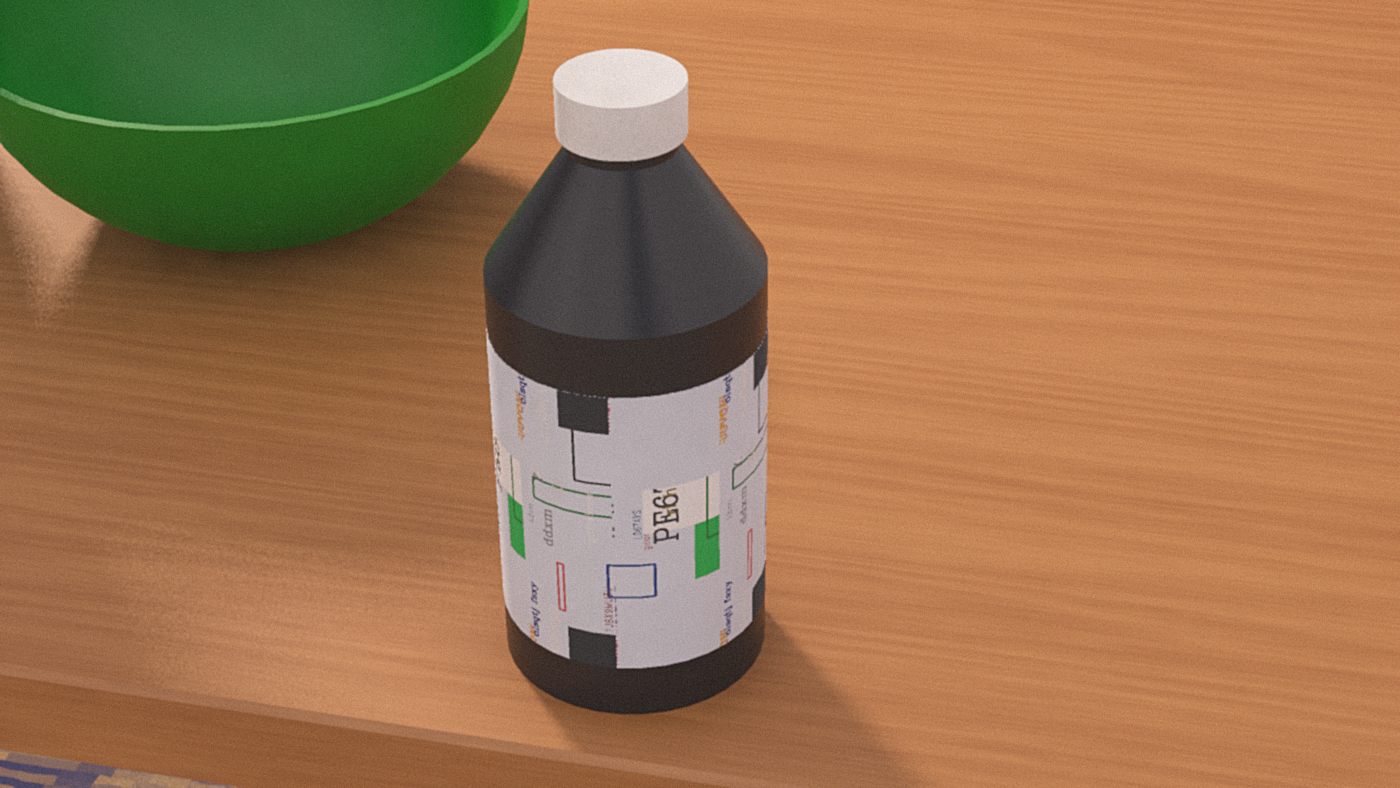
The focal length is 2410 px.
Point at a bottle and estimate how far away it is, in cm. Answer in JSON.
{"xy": [629, 404], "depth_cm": 54.5}
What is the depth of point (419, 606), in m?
0.63
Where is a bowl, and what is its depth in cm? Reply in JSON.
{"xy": [245, 84], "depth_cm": 86.3}
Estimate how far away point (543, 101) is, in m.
0.88
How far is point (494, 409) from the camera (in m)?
0.57
